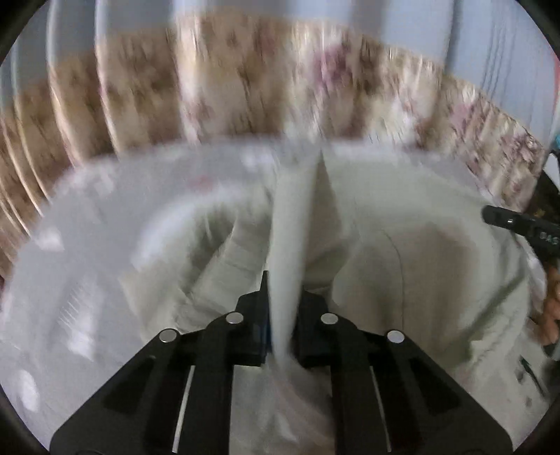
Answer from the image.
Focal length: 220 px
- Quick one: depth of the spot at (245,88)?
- Measured from the camera, the spot at (245,88) is 35.3 centimeters away.
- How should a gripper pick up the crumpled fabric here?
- Pinch a raised fold and lift gently
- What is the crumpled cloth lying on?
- A pale, patterned surface
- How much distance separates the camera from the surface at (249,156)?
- In camera coordinates, the surface at (249,156) has a depth of 33.6 centimeters.
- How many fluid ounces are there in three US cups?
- Three US cups are equal to 24 US fluid ounces.
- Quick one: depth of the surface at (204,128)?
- The range from the camera to the surface at (204,128) is 34.7 centimeters.
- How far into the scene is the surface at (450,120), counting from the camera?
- The camera sees the surface at (450,120) at a depth of 43.7 centimeters.
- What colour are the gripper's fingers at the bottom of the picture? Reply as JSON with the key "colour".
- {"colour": "black"}
